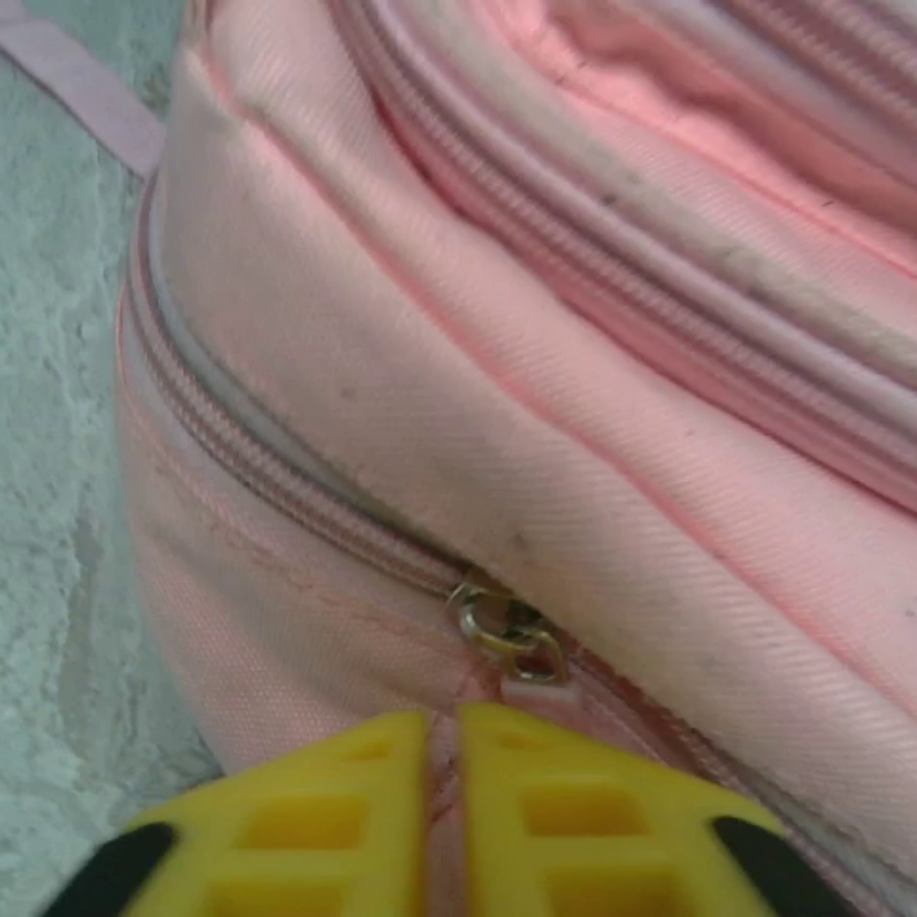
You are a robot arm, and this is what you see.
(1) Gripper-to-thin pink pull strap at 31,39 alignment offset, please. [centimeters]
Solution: left 12.9, up 9.3
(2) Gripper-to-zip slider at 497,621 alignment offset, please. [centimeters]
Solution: right 0.7, up 1.5
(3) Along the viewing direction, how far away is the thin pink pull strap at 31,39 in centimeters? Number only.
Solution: 23.6
